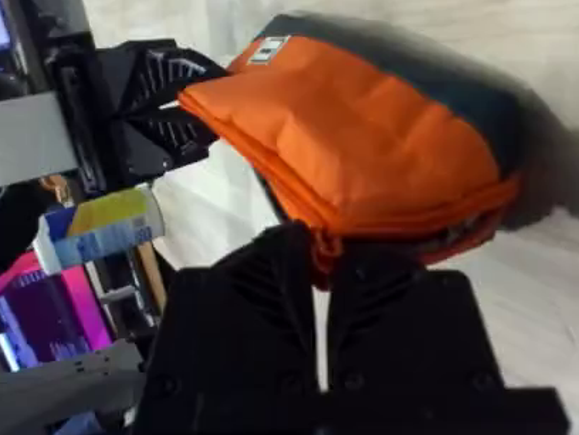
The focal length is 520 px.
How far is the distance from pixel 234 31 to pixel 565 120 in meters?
0.313

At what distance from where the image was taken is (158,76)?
1.106 feet

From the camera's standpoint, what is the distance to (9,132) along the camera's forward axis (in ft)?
1.189

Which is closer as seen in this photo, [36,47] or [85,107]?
[85,107]

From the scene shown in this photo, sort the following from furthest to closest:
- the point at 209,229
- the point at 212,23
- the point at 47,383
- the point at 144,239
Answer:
the point at 144,239 > the point at 209,229 > the point at 47,383 > the point at 212,23

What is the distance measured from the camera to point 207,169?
645mm

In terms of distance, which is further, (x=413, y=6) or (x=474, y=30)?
(x=413, y=6)

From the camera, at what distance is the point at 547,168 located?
8.43 inches

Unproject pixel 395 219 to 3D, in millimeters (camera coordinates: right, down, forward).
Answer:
(40, 1, 195)

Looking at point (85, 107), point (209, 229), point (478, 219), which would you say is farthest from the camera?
point (209, 229)

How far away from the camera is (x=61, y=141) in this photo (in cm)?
37.4

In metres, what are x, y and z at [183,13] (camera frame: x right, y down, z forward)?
(-0.110, -0.213, 0.542)

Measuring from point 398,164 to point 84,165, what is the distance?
255 millimetres

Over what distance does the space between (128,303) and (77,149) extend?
2113mm

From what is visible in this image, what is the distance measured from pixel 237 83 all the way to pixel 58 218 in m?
0.796

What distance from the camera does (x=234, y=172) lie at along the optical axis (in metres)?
0.559

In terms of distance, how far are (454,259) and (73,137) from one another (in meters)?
0.272

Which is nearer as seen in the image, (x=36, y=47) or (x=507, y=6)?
(x=507, y=6)

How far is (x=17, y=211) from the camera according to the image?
1.455ft

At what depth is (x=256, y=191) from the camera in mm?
525

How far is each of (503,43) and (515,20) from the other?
1.1 centimetres

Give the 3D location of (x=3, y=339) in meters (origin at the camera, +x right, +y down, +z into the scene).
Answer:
(-1.003, 0.426, 1.896)

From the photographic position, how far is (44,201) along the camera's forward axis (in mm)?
458
